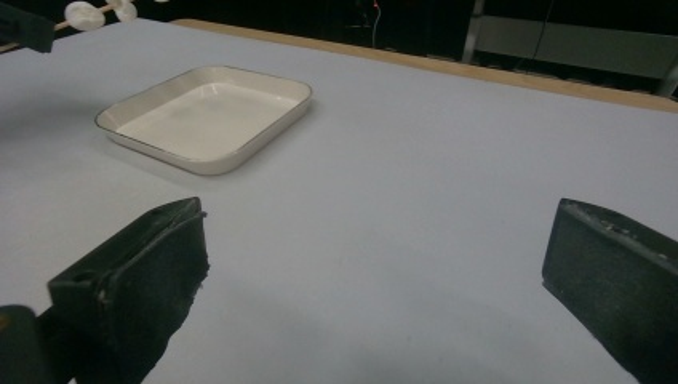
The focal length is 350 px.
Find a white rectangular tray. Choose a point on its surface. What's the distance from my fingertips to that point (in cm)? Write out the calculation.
Where the fingertips would meet: pixel (365, 212), depth: about 11.2 cm
White rectangular tray: pixel (199, 122), depth: about 31.9 cm
Ahead = object depth - fingertip depth = 31.9 - 11.2 = 20.7 cm
Right of the fingertips: about -13.7 cm
Down from the fingertips: about -7.0 cm
Straight-line distance = sqrt(ahead^2 + right^2 + down^2) = sqrt(20.7^2 + (-13.7)^2 + (-7.0)^2) = 25.8 cm
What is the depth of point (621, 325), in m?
0.070
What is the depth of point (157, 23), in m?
0.587
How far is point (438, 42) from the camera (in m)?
1.649
